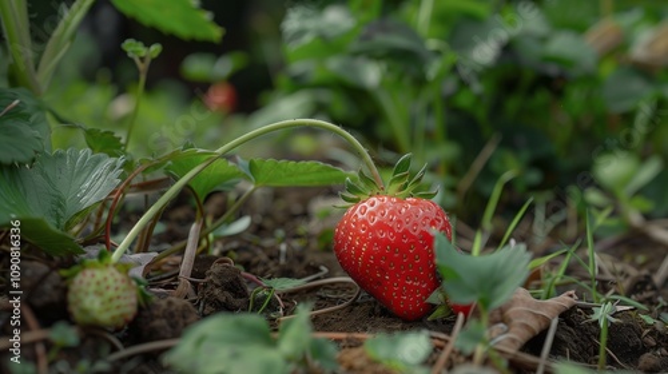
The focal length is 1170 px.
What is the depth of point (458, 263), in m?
0.295
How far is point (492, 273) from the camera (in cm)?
29.6
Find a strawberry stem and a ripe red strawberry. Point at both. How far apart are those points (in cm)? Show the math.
Strawberry stem: at (234, 146), depth ≈ 32.5 cm
Ripe red strawberry: at (392, 242), depth ≈ 32.9 cm
Offset across the image ≈ 5.1 cm
Depth offset = 32.9 - 32.5 = 0.4 cm
Straight-line distance = sqrt(offset across the image^2 + depth offset^2) = sqrt(5.1^2 + 0.4^2) = 5.1 cm
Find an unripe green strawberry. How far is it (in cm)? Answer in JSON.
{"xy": [102, 297], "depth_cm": 28.8}
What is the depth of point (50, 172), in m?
0.337
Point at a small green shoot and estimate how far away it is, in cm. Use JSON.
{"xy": [142, 67], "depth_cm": 38.5}
